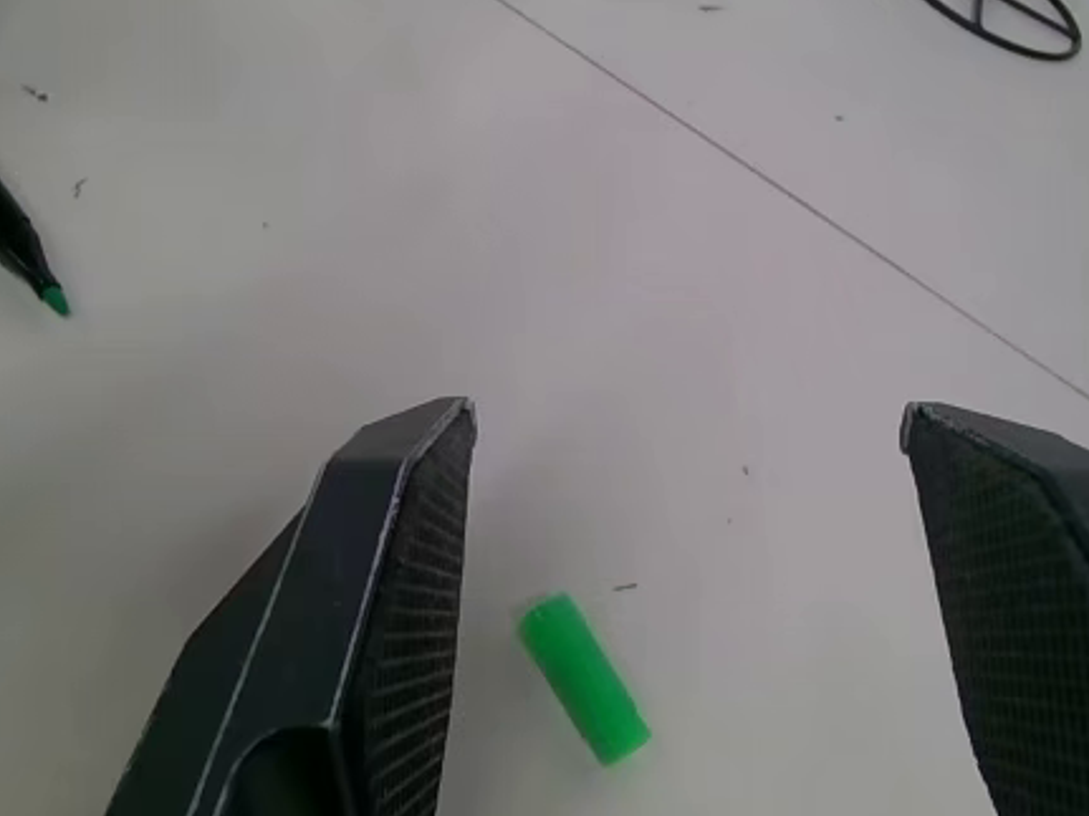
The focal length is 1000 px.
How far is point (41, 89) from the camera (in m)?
0.233
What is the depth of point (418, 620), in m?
0.074
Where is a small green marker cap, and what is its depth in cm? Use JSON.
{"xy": [554, 627], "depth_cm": 18.5}
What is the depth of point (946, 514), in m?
0.092
